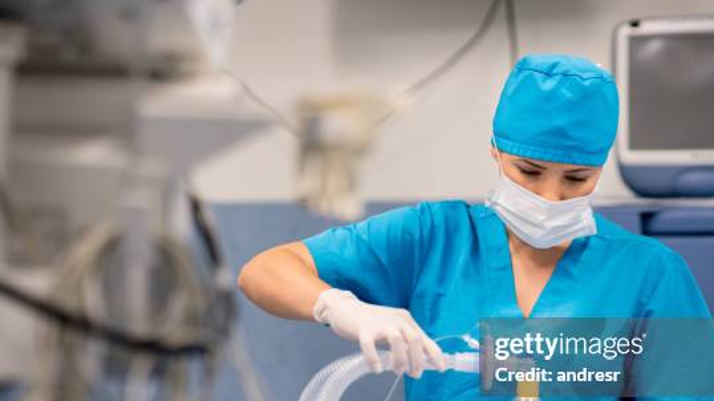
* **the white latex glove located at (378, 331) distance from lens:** 2.37 m
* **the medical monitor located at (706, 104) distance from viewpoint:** 3.06 m
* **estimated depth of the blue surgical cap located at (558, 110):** 2.55 m
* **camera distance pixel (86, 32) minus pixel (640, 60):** -0.99 m
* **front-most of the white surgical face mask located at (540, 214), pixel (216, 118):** pixel (216, 118)
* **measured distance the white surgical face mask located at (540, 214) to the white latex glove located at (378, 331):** 0.38 m
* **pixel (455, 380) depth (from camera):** 2.55 m
